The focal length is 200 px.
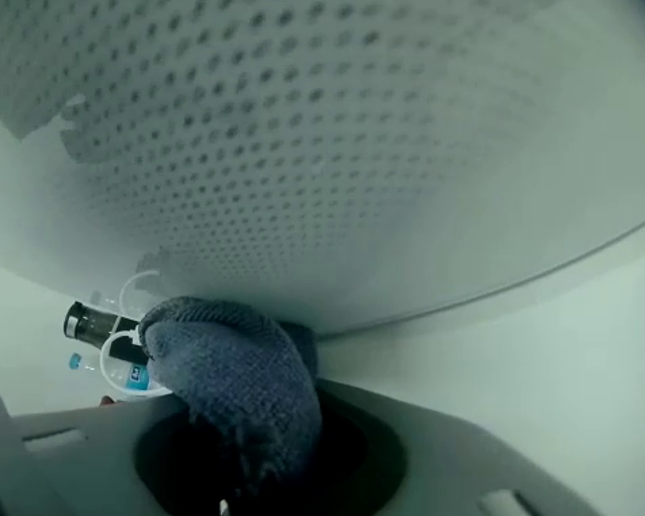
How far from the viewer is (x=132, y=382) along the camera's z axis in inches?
9.14

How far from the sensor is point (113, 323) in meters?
0.238

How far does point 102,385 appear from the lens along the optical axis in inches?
7.97

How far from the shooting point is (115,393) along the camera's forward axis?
8.43 inches

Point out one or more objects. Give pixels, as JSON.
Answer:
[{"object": "bunched blue cloth", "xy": [239, 377]}, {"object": "microwave", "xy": [321, 99]}, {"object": "black flask", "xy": [90, 327]}, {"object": "bottle", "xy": [80, 362]}]
